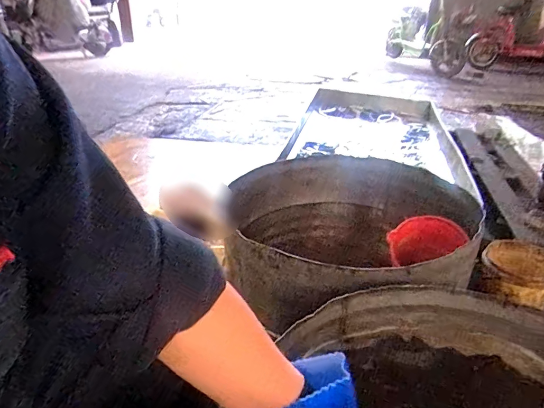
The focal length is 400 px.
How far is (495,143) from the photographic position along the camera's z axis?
6.353 feet

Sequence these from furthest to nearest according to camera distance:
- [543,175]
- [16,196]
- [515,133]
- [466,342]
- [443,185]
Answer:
[515,133]
[543,175]
[443,185]
[466,342]
[16,196]

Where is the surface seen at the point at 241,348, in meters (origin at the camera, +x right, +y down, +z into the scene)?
(-0.026, 0.126, 0.352)

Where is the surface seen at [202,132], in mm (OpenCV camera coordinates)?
(-419, -431, 2446)

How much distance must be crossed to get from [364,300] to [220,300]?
32.3 centimetres

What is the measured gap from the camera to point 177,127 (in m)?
2.514

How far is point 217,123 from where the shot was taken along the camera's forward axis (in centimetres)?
262.2

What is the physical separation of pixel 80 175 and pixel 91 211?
0.024 meters

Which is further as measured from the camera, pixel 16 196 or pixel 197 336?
pixel 197 336

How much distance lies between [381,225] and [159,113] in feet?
6.792

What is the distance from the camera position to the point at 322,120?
7.756 feet

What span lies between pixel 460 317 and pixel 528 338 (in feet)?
0.324

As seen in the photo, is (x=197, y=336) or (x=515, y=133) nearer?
(x=197, y=336)

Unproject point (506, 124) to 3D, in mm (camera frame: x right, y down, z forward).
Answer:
(1400, -475, 2295)

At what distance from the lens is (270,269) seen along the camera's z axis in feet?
2.341

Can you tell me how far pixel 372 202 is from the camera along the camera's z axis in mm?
1119

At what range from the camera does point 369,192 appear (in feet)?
3.640

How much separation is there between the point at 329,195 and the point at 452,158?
697mm

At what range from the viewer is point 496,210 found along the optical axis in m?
1.273

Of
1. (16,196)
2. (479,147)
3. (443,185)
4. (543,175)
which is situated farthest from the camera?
(479,147)

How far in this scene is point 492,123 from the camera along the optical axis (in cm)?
228.8

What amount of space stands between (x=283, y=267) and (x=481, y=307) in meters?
0.325

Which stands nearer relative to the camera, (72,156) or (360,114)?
(72,156)
